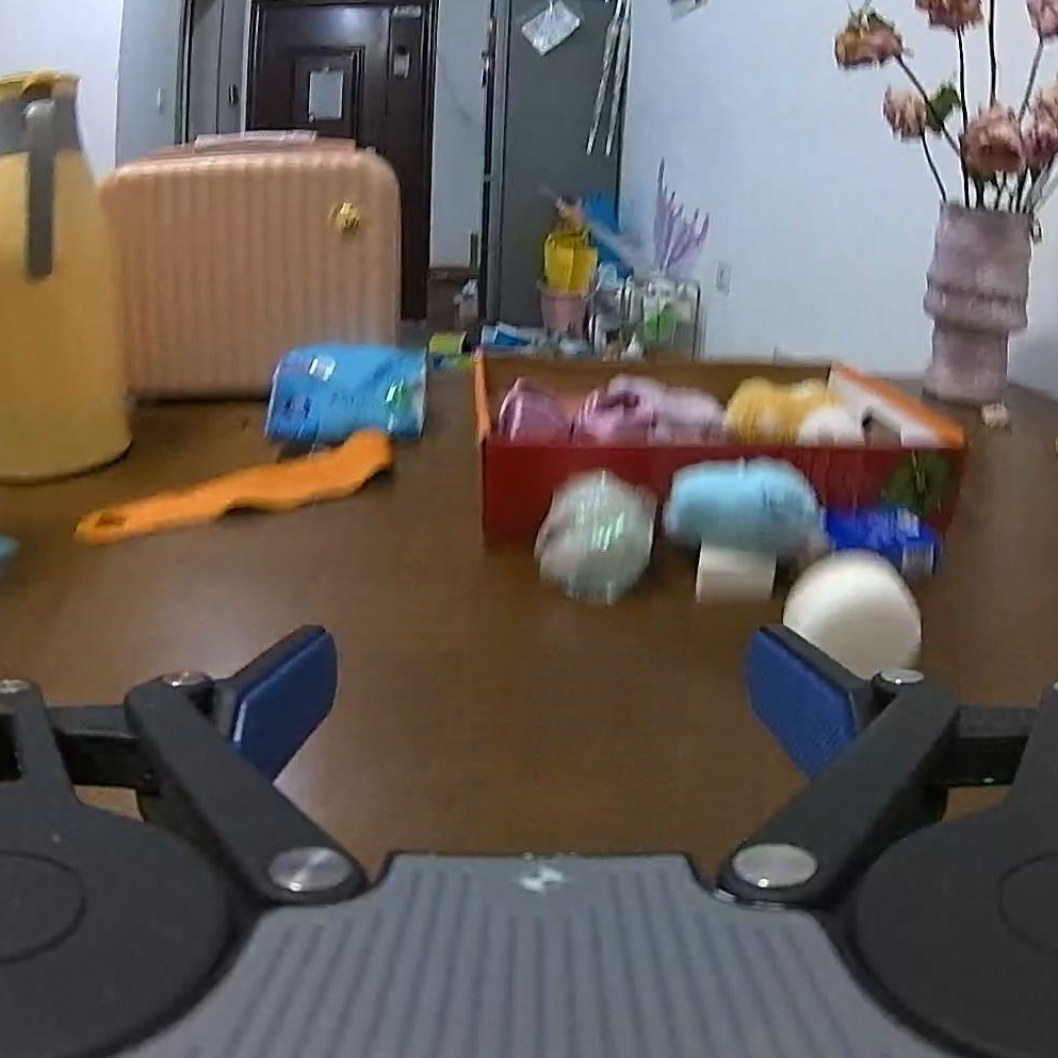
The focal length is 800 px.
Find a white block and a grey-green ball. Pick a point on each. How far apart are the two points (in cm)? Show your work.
White block: at (736, 573), depth ~ 42.4 cm
Grey-green ball: at (598, 547), depth ~ 41.2 cm
Gap across the image ~ 7.9 cm
Depth gap = 42.4 - 41.2 = 1.2 cm
Straight-line distance = sqrt(gap across the image**2 + depth gap**2) = sqrt(7.9**2 + 1.2**2) = 8.0 cm
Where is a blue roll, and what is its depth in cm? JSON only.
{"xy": [885, 536], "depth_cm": 44.4}
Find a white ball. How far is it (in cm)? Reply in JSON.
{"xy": [853, 616], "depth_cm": 32.1}
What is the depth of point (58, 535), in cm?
44.7
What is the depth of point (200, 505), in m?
0.502
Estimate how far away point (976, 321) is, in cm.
82.8
